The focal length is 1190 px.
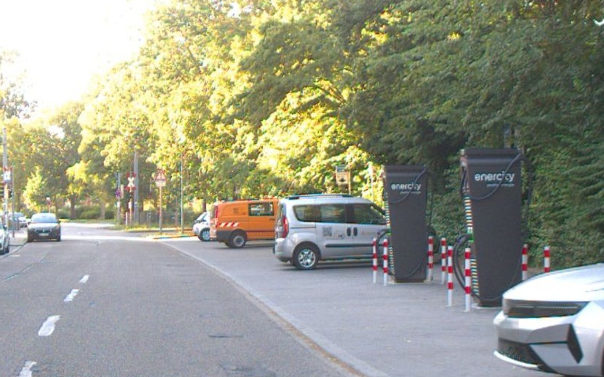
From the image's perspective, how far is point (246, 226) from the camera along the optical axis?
50.7 metres

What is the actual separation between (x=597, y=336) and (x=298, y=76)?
3267cm

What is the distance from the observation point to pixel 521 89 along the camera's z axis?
98.0 ft

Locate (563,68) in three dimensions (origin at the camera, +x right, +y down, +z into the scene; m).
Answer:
(5.16, -2.26, 24.35)

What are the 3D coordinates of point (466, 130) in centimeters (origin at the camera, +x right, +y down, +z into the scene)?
(388, -130, 2895)

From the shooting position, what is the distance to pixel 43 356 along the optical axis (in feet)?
42.4

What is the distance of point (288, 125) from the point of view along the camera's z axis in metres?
48.1

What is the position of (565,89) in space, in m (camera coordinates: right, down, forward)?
(5.09, -1.83, 23.88)

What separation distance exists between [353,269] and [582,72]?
9.72m

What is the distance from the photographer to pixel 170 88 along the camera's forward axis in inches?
2860

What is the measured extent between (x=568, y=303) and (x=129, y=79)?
6570 cm

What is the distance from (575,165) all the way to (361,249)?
8802 mm

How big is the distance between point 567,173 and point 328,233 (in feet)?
34.3

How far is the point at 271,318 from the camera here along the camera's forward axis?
60.6 feet

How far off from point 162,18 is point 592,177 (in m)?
46.6

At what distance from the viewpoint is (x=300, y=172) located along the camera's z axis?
179ft

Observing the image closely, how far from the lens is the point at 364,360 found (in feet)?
42.0

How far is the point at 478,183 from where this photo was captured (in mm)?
18852
